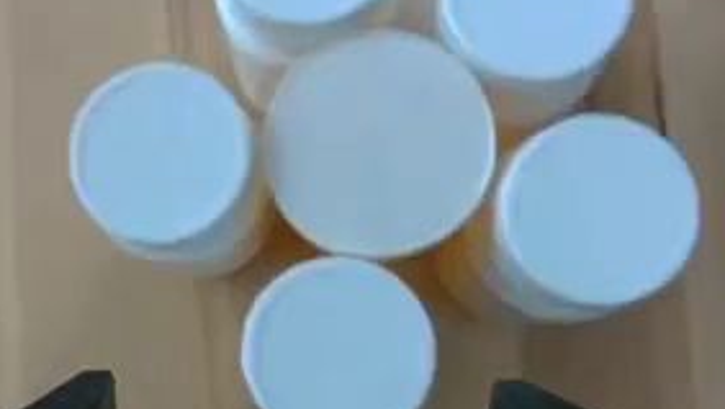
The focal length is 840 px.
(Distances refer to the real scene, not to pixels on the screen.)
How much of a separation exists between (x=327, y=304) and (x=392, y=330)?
0.041ft

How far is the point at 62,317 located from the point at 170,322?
0.030 meters

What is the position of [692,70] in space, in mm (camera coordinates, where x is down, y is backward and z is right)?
(-35, -240, 86)

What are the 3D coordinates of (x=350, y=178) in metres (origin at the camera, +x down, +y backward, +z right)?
(-0.005, -0.163, -0.003)

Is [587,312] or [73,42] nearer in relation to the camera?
[587,312]

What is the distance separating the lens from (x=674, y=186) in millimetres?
161

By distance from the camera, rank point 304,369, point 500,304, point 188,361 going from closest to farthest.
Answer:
point 304,369
point 500,304
point 188,361

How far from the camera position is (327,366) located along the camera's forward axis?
15.2 centimetres

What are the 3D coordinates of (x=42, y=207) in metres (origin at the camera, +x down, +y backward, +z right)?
(0.001, -0.224, -0.090)

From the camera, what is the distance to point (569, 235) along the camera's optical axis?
6.25 inches

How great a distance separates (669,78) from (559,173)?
9.4cm

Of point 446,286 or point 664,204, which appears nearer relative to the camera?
point 664,204

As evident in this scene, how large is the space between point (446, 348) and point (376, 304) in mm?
74

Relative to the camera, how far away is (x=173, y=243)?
155mm

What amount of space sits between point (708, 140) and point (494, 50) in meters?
0.100

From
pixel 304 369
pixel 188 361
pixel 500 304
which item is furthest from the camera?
pixel 188 361

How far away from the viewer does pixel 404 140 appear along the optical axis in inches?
6.47

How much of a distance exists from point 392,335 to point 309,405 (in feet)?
0.065

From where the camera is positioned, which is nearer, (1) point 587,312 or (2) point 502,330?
(1) point 587,312

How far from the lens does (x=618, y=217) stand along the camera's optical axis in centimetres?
16.0

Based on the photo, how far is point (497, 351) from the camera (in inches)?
8.81

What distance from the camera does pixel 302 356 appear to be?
0.152 metres

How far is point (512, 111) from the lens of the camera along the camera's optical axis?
180 millimetres
